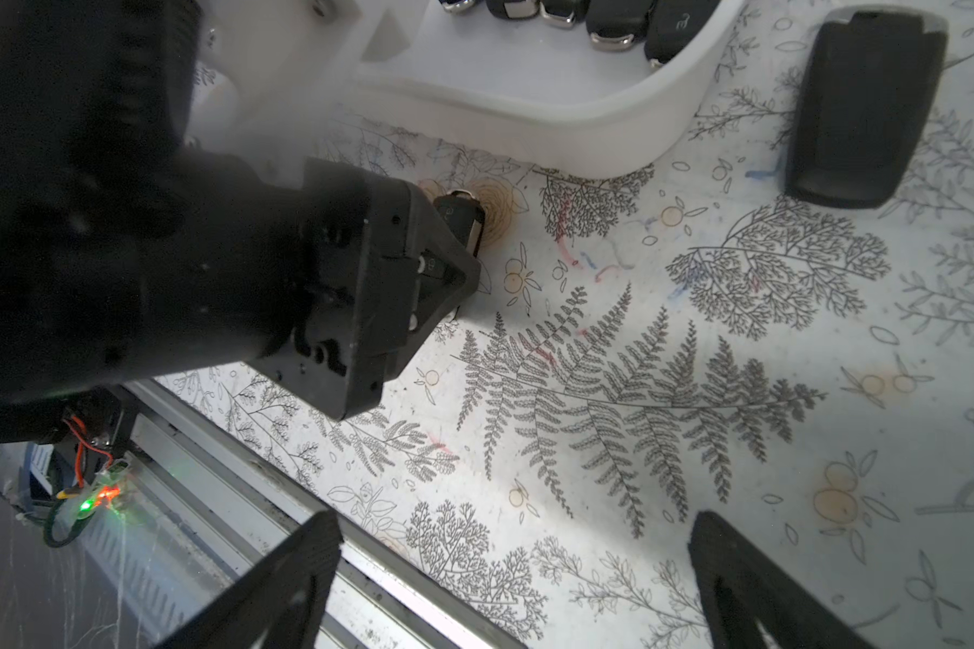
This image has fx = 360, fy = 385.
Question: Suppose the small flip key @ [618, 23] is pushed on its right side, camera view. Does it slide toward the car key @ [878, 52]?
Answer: No.

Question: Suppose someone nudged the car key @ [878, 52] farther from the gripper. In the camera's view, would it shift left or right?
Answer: Right.

